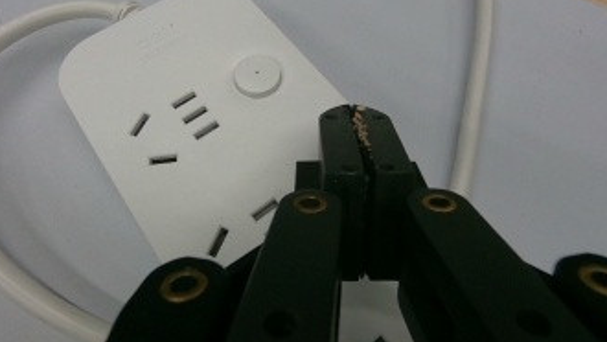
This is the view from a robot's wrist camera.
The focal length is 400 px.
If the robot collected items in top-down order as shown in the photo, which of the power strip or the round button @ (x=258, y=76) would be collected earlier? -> The round button
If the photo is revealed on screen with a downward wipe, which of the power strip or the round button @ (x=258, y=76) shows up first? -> The round button
